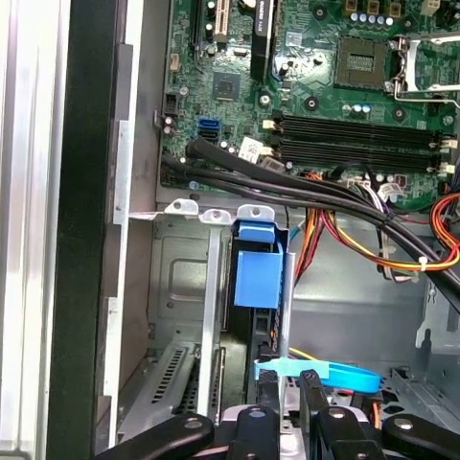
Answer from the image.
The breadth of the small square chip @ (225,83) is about 2.2 cm.
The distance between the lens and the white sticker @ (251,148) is 24.6 cm.
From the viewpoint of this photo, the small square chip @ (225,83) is 30.9 cm away.
